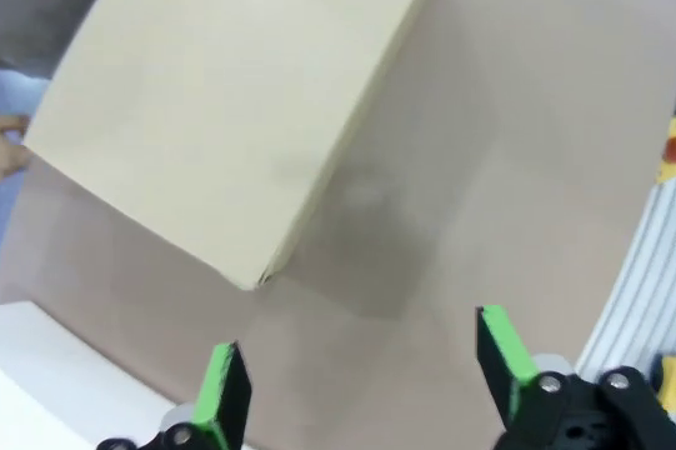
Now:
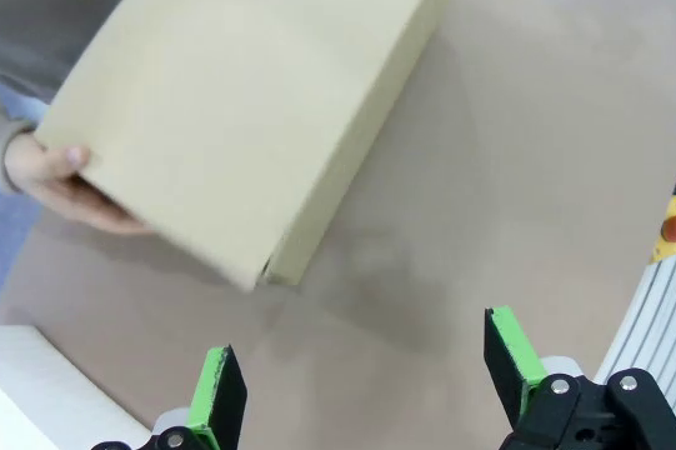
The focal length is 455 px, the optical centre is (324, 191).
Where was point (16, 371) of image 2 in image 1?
[17, 351]
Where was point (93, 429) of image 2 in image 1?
[102, 400]
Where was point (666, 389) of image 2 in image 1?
[672, 315]
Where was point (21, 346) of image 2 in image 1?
[20, 324]
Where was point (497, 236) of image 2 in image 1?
[499, 162]
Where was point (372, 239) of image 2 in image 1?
[370, 172]
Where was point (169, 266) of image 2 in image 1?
hidden
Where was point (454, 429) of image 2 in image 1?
[468, 363]
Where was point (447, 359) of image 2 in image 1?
[457, 291]
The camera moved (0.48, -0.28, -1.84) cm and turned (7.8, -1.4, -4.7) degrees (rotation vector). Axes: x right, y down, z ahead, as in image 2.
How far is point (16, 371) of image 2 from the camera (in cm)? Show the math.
Match in image 1: (17, 351)
Lens distortion: too large to triangulate
Estimated depth ≈ 31.6 cm
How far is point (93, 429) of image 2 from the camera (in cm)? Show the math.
Match in image 1: (102, 400)
Lens distortion: too large to triangulate
Estimated depth ≈ 32.8 cm
